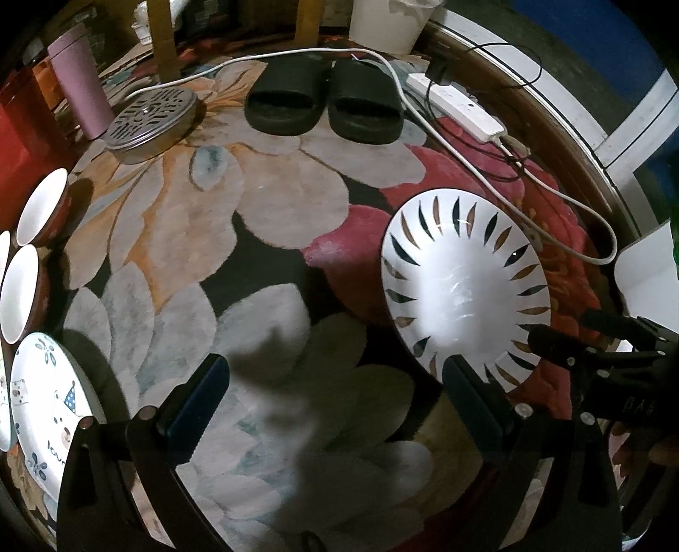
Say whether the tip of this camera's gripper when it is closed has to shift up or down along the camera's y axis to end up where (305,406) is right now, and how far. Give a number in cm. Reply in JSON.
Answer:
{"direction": "down", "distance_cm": 5.7}

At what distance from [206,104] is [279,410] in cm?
39.3

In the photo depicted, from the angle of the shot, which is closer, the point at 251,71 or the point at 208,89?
the point at 208,89

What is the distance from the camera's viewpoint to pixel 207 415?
82 millimetres

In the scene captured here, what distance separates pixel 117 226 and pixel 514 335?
16.77 inches

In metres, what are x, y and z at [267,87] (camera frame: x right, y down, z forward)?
(-0.085, -0.236, 0.242)

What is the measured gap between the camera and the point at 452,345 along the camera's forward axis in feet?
0.68

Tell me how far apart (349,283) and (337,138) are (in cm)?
18.2

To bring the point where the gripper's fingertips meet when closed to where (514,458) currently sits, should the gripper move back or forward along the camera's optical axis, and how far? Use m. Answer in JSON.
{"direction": "back", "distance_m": 0.085}

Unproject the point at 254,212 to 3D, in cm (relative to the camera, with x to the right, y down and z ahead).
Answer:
(-7.7, -6.5, 22.6)

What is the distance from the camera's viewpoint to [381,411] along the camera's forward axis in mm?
185

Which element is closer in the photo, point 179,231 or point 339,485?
point 339,485

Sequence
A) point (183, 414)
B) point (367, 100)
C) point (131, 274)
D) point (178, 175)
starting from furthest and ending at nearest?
point (367, 100)
point (178, 175)
point (131, 274)
point (183, 414)

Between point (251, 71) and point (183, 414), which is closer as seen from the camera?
point (183, 414)

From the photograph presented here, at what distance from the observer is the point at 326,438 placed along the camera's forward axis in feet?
0.56

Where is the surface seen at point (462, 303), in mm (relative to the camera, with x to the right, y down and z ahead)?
(116, 19, 224)

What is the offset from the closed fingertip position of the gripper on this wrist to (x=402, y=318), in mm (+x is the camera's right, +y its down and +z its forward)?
(49, -8, 63)

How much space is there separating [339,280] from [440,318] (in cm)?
9.4

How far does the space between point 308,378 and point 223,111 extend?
0.34m

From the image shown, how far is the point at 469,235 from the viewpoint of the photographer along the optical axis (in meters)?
0.25

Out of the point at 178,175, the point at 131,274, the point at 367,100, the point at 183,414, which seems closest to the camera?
the point at 183,414

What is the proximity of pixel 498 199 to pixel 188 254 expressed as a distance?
1.211ft

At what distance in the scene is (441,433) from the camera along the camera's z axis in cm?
18.3

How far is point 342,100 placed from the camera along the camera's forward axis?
0.26 metres

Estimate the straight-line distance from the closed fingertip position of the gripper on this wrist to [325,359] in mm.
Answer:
67

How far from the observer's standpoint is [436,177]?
280 mm

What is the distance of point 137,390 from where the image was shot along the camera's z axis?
0.511ft
